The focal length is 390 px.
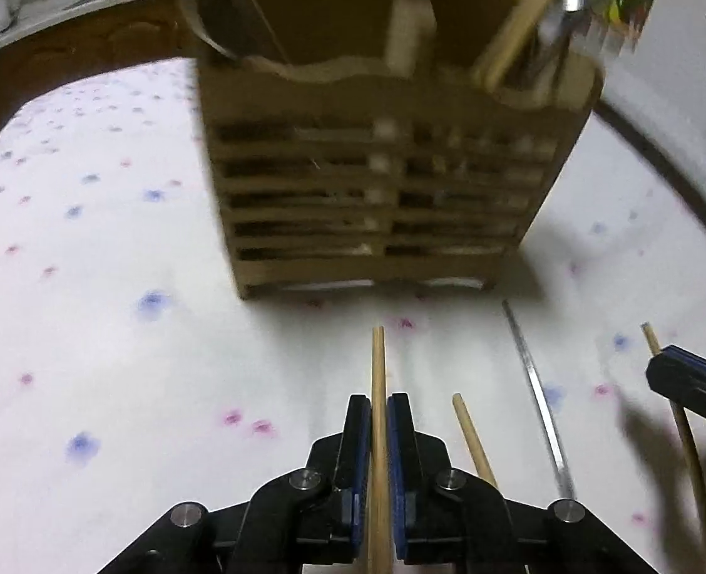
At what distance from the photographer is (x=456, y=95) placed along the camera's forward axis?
0.381 ft

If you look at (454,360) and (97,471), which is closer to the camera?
(97,471)

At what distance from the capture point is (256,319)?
0.18 metres

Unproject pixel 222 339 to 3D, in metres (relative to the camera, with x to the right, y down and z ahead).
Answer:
(-0.061, 0.024, 0.173)

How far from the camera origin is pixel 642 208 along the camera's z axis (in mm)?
296

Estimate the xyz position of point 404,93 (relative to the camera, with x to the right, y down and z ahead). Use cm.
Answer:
(1.6, -6.4, 11.5)

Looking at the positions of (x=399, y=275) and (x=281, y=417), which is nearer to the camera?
(x=281, y=417)

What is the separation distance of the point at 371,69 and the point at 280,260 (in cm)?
9.5

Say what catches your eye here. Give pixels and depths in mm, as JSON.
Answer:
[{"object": "thin metal rod", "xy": [536, 390], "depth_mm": 171}, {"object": "caddy", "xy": [385, 172], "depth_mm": 142}, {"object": "metal handle", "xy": [570, 15], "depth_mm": 119}, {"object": "chopstick", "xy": [378, 371], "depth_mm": 140}, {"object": "flowered cloth", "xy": [79, 334], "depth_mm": 163}]

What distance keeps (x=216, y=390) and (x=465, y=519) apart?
12.5 centimetres

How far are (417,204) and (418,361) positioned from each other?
7.2 cm

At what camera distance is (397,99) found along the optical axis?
0.12m

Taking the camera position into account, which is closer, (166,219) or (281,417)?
(281,417)

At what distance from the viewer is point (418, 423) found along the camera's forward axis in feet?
0.52

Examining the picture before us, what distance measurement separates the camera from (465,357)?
0.18 metres

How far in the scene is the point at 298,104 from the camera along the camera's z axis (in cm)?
11.5

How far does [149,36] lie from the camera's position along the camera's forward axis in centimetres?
86.4

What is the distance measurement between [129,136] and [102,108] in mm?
101
